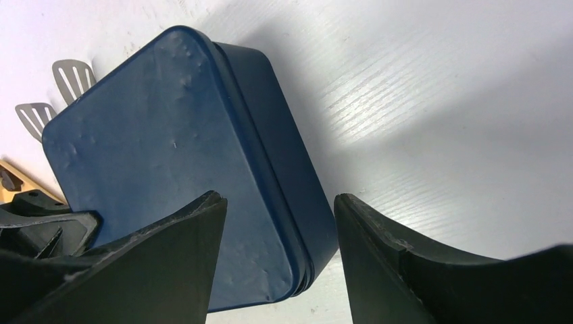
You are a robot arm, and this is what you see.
**Which way to the blue lid seen at [152, 142] from the tool tip, left or right?**
left

**What advance is still needed to bring the fingertips level with the blue lid seen at [152, 142]?**
0.058 m

